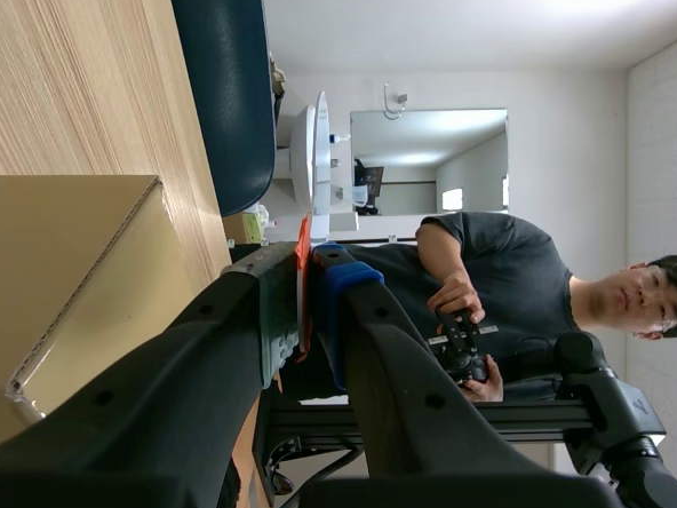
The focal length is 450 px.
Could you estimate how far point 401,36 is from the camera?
7.028 feet

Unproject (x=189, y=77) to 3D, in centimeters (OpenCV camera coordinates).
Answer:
(-17.3, -20.5, 51.7)

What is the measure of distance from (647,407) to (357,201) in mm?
2021

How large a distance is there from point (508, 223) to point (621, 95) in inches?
81.43

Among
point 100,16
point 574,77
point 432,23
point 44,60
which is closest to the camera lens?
point 44,60

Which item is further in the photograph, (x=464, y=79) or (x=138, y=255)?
(x=464, y=79)

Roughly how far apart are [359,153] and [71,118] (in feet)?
9.084

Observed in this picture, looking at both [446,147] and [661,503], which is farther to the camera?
[446,147]

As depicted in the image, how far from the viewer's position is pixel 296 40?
219.3 cm

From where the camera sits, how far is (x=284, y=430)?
86.5 cm

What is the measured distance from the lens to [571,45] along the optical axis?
87.26 inches

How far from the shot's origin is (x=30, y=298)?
0.122 meters

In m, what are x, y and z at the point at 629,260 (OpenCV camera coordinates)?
(1.709, 0.037, 2.557)

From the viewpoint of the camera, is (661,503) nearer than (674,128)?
Yes

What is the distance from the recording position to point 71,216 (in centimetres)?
15.2

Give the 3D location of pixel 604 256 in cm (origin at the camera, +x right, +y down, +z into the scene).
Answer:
(158.4, 1.7, 260.3)

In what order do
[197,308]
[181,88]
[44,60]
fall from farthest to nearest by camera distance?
[181,88] > [44,60] > [197,308]

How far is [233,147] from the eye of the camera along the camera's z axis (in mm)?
590

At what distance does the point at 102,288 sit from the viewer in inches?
5.33

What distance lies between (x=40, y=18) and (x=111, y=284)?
0.216 m

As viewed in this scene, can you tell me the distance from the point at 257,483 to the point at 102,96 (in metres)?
0.697

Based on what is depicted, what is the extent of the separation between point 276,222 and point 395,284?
148.5cm

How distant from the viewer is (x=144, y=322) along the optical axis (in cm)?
16.2
